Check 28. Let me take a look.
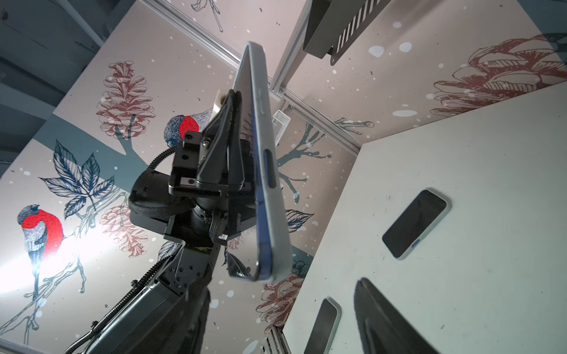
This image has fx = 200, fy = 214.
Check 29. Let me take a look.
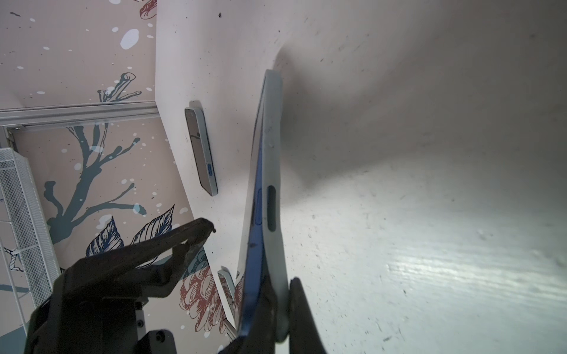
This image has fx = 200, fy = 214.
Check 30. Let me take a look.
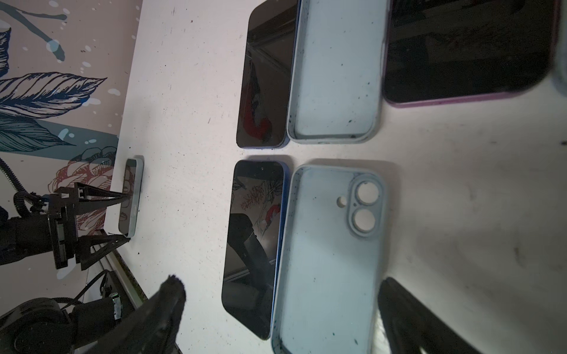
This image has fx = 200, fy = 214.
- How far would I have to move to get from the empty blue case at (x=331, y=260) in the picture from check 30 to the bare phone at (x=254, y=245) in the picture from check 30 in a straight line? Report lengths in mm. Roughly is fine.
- 74 mm
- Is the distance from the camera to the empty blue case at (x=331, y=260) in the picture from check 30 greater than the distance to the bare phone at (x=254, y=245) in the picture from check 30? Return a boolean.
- false
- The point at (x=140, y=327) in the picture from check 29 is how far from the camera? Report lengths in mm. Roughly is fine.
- The camera is 148 mm from the point at (x=140, y=327) in the picture from check 29.
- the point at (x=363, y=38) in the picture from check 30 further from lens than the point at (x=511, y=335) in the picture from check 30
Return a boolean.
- true
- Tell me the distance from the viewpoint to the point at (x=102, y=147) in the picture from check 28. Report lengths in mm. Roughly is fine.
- About 629 mm from the camera.
